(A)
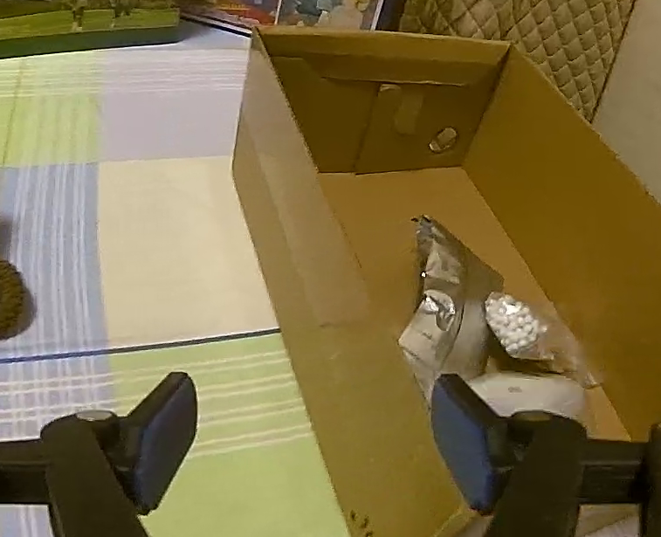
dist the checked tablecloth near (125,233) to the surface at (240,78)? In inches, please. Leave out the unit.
9.3
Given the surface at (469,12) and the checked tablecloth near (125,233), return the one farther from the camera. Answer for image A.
surface at (469,12)
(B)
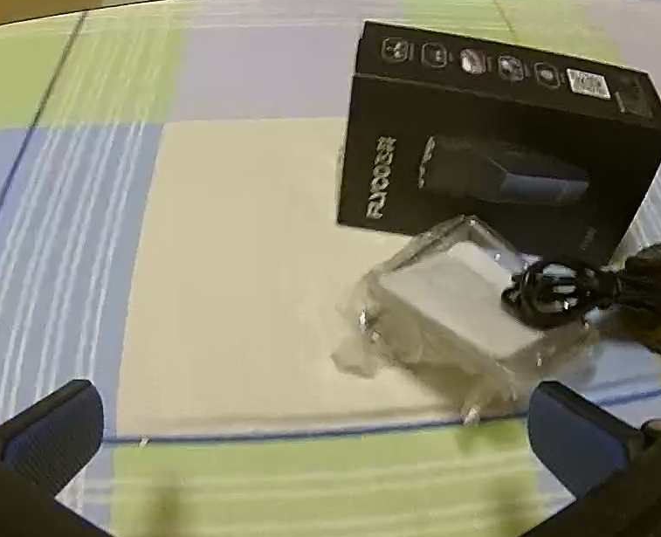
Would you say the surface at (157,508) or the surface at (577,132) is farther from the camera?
surface at (577,132)
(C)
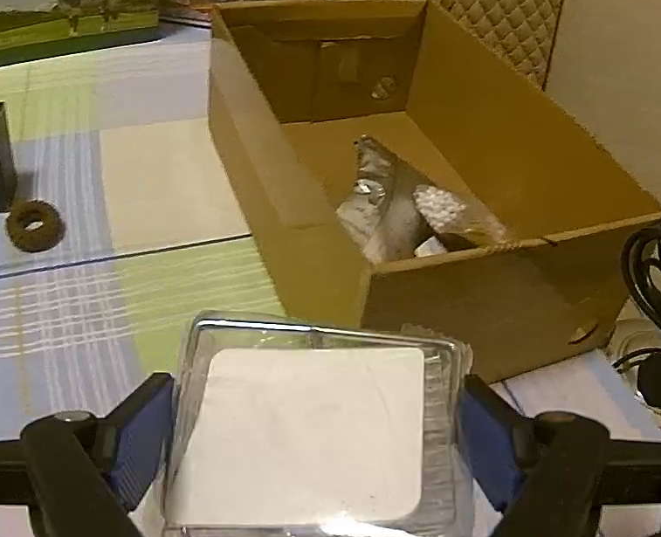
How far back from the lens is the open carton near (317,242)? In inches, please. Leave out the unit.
14.2
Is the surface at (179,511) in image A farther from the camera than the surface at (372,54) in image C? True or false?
False
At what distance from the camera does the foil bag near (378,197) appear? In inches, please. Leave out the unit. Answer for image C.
18.3
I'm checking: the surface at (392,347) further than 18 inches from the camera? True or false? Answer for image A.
False
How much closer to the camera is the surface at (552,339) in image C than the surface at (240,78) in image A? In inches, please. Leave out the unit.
7.3
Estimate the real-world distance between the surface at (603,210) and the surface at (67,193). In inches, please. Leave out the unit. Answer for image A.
15.0
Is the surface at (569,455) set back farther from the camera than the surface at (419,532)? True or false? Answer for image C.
False
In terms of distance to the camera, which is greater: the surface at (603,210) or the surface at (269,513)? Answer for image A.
surface at (603,210)
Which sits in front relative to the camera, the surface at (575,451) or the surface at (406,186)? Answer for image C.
surface at (575,451)
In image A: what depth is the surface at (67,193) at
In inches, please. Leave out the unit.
17.8
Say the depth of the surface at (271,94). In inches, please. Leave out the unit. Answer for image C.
23.5
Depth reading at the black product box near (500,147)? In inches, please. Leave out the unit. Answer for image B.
9.5
